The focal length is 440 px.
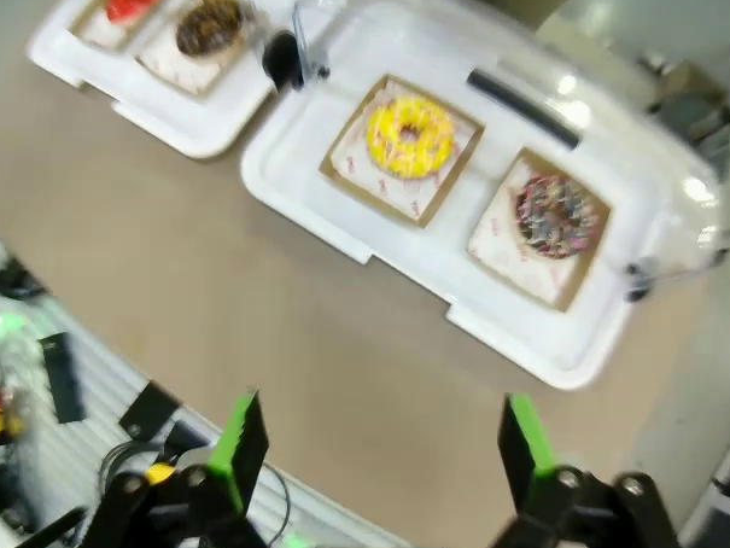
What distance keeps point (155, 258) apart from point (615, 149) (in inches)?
22.90

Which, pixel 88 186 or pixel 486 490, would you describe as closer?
pixel 486 490

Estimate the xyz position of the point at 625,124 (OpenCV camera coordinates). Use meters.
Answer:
(0.339, -0.197, 0.478)

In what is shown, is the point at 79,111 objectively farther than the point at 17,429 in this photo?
No

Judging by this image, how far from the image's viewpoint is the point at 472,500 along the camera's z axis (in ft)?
1.450

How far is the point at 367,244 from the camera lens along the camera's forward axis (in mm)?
464

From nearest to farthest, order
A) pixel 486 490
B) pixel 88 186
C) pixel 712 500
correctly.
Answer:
pixel 486 490 → pixel 88 186 → pixel 712 500

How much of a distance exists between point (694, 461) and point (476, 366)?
3.398ft

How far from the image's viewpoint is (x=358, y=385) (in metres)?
0.458

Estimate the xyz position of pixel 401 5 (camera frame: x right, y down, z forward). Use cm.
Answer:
(4.6, -34.3, 48.6)

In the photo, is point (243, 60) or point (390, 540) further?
point (390, 540)

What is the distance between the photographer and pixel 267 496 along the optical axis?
584mm

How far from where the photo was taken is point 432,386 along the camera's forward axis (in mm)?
457

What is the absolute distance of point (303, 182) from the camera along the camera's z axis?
47.3 cm

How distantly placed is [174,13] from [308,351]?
496 millimetres

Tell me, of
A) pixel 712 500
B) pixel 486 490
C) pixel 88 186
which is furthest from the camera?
pixel 712 500

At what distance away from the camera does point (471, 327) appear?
439 mm

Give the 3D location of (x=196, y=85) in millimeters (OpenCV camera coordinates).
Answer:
(-209, -235, 482)

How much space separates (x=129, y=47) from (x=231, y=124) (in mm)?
243

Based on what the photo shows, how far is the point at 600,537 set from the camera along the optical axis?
89 millimetres

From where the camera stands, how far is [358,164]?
476mm

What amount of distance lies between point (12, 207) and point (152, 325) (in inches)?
12.29

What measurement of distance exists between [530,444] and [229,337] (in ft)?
1.324
